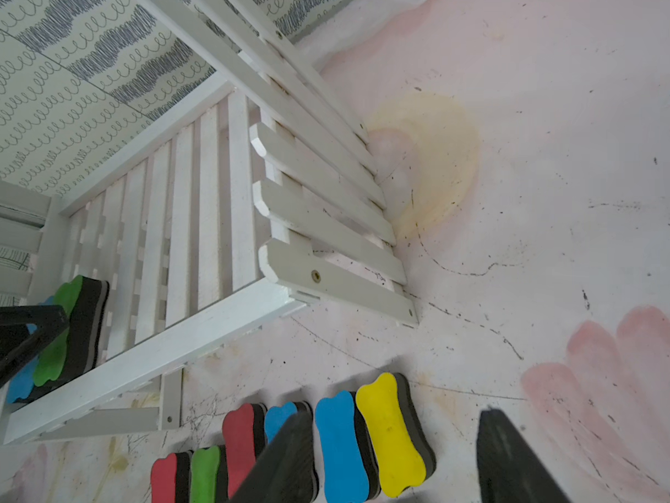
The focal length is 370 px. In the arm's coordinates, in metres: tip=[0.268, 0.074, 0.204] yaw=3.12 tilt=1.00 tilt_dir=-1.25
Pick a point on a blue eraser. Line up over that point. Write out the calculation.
Blue eraser: at (349, 469)
Where the gripper would land: (523, 420)
Error right in the picture: about -0.125 m
Error up in the picture: about -0.032 m
Picture right, in the arm's axes = (cos(yaw), sin(yaw)) = (cos(3.12), sin(3.12)) = (-1.000, 0.022)
Picture up, in the arm's axes = (-sin(yaw), cos(yaw)) = (-0.022, -1.000)
Move = error right * picture right + error up * picture up = -0.125 * (-1.000, 0.022) + (-0.032) * (-0.022, -1.000) = (0.126, 0.029) m
Goal = tip + move = (0.268, 0.074) + (0.126, 0.029) = (0.394, 0.103) m
Distance to move = sqrt(0.126^2 + 0.029^2) = 0.129 m
Lined up before moving (within 0.02 m)? 0.129 >= 0.02, so no
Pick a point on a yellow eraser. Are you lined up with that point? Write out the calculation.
Yellow eraser: at (401, 448)
Where the gripper would land: (523, 420)
Error right in the picture: about -0.082 m
Error up in the picture: about -0.018 m
Picture right, in the arm's axes = (cos(yaw), sin(yaw)) = (cos(3.12), sin(3.12)) = (-1.000, 0.022)
Picture up, in the arm's axes = (-sin(yaw), cos(yaw)) = (-0.022, -1.000)
Move = error right * picture right + error up * picture up = -0.082 * (-1.000, 0.022) + (-0.018) * (-0.022, -1.000) = (0.082, 0.016) m
Goal = tip + move = (0.268, 0.074) + (0.082, 0.016) = (0.350, 0.090) m
Distance to move = sqrt(0.082^2 + 0.016^2) = 0.084 m
Lined up (within 0.02 m)? 0.084 >= 0.02, so no
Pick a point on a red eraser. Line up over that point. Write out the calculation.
Red eraser: at (243, 423)
Where the gripper would land: (523, 420)
Error right in the picture: about -0.240 m
Error up in the picture: about -0.005 m
Picture right, in the arm's axes = (cos(yaw), sin(yaw)) = (cos(3.12), sin(3.12)) = (-1.000, 0.022)
Picture up, in the arm's axes = (-sin(yaw), cos(yaw)) = (-0.022, -1.000)
Move = error right * picture right + error up * picture up = -0.240 * (-1.000, 0.022) + (-0.005) * (-0.022, -1.000) = (0.240, 0.000) m
Goal = tip + move = (0.268, 0.074) + (0.240, 0.000) = (0.508, 0.074) m
Distance to move = sqrt(0.240^2 + 0.000^2) = 0.240 m
Lined up before moving (within 0.02 m)? 0.240 >= 0.02, so no
